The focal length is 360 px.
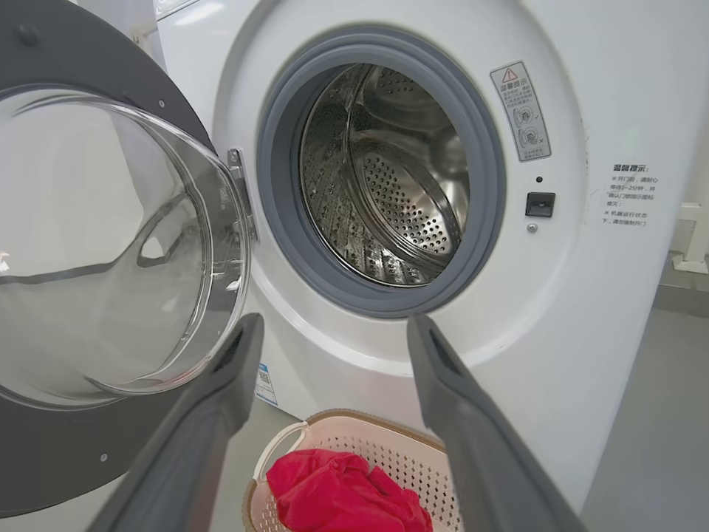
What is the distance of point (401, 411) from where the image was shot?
0.536 meters

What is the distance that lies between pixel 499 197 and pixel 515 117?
72mm

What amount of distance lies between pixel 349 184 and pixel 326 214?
12.6 cm

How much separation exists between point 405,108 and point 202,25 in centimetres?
41.7

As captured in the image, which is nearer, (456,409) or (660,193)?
(456,409)

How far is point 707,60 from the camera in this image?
0.254 m

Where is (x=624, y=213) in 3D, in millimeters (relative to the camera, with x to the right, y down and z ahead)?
(216, -41, 309)

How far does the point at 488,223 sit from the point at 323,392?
16.15 inches

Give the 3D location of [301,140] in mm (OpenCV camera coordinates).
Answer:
(-84, -195, 573)

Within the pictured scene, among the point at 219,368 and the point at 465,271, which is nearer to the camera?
the point at 219,368

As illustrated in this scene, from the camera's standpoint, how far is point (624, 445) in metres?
0.647

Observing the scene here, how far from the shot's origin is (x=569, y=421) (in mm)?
397

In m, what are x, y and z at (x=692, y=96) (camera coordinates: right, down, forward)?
(0.231, -0.116, 0.265)

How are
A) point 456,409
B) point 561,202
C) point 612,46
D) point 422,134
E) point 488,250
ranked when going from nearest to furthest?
1. point 456,409
2. point 612,46
3. point 561,202
4. point 488,250
5. point 422,134

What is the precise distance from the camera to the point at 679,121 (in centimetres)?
27.3

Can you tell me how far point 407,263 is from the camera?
2.916 feet

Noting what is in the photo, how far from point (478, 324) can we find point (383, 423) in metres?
0.234

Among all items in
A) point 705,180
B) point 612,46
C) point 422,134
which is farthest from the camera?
point 705,180

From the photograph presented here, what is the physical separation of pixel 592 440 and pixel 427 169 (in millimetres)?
579

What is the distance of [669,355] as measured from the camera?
86.0 centimetres

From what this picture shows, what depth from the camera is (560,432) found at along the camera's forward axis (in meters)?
0.408

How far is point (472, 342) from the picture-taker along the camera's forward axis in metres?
0.448

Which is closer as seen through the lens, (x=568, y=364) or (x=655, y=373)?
(x=568, y=364)
